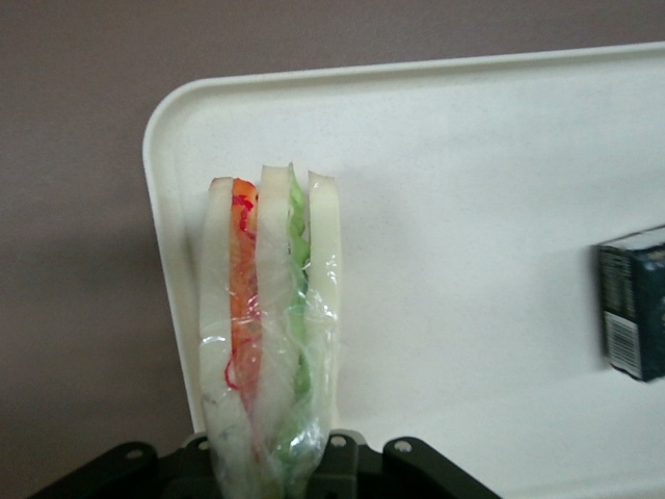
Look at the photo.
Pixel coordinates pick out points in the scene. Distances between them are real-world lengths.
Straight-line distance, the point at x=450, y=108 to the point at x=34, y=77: 197 millimeters.
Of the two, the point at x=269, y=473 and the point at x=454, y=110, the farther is the point at x=454, y=110.
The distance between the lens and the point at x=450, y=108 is 202 millimeters.
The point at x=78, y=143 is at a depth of 191 millimeters.
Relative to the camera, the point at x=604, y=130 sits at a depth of 211 millimeters.
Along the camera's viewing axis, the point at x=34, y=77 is 185 millimeters out.
